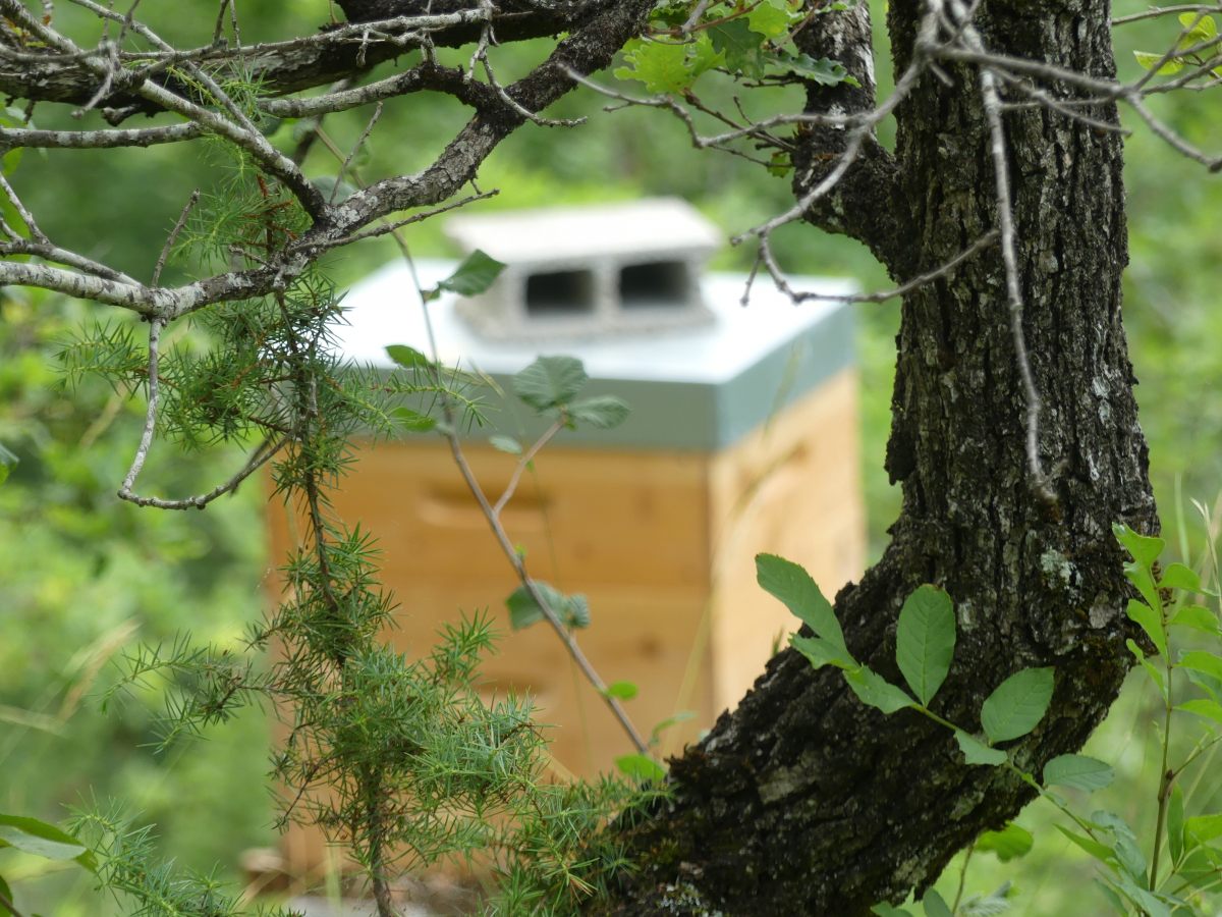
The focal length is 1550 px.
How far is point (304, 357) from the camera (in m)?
0.69
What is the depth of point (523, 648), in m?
1.44
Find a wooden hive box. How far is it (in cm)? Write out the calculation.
Location: (622, 506)
Opposite edges: (275, 555), (856, 423)
Apparent span = √((856 - 275)² + (555 - 423)²) = 596 px
Real span ≈ 55.2 cm
Distance from the camera = focal length × real span / apparent span = 1550 × 55.2 / 596 = 143.6 cm
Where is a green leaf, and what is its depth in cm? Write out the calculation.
Location: (925, 641)
Opposite edges: (922, 703), (929, 585)
Apparent span = √((929 - 922)² + (703 - 585)²) = 118 px
Real span ≈ 5.1 cm
Distance from the camera = focal length × real span / apparent span = 1550 × 5.1 / 118 = 67.0 cm
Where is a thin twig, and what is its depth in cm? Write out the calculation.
Location: (501, 531)
Opposite edges: (395, 233), (641, 751)
Apparent span = √((641 - 395)² + (751 - 233)²) = 573 px
Real span ≈ 30.7 cm
Distance from the camera = focal length × real span / apparent span = 1550 × 30.7 / 573 = 83.0 cm
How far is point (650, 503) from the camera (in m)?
1.40
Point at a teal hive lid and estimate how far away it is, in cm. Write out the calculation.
Location: (630, 367)
Opposite edges: (337, 337), (850, 363)
Apparent span = √((850 - 337)² + (363 - 337)²) = 514 px
Real span ≈ 48.9 cm
Distance from the camera = focal length × real span / apparent span = 1550 × 48.9 / 514 = 147.5 cm
